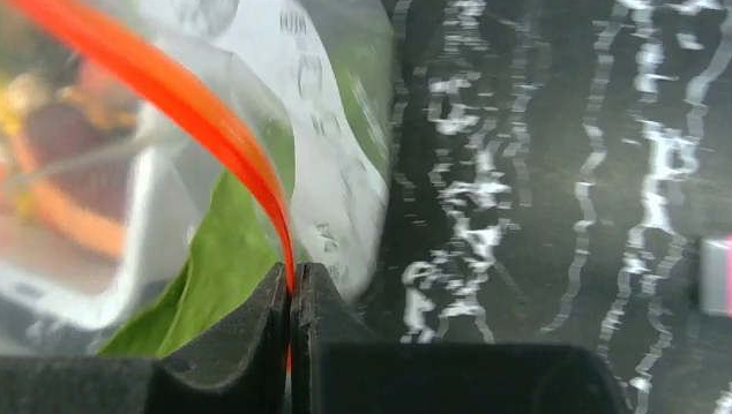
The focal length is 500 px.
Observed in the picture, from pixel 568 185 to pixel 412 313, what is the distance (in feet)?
0.445

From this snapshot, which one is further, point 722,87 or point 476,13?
point 476,13

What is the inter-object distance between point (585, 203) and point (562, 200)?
0.013 meters

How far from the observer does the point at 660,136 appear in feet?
1.007

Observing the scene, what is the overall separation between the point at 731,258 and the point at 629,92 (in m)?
0.109

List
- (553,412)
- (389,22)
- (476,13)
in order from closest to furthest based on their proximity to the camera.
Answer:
(553,412) < (476,13) < (389,22)

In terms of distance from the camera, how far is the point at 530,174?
13.24 inches

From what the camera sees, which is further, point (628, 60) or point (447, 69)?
point (447, 69)

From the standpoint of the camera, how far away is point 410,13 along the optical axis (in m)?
0.377

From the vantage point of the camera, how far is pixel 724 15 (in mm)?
298

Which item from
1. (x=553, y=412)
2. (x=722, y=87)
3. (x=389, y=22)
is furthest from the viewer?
(x=389, y=22)

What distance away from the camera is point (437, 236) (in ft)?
1.181

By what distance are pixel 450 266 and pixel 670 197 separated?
0.136 meters

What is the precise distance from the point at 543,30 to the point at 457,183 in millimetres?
113

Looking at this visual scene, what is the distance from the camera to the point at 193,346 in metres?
0.084

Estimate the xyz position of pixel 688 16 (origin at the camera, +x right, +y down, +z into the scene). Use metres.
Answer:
(0.184, -0.110, 0.304)

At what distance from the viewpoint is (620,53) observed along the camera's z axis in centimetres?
31.8

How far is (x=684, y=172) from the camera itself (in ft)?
0.989

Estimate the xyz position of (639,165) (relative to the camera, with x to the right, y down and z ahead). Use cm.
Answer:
(16.1, -2.5, 31.1)

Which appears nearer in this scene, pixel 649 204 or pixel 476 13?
pixel 649 204

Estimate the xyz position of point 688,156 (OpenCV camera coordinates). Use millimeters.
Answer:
(183, -29, 301)

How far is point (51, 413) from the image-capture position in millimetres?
30

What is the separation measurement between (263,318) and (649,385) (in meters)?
0.286
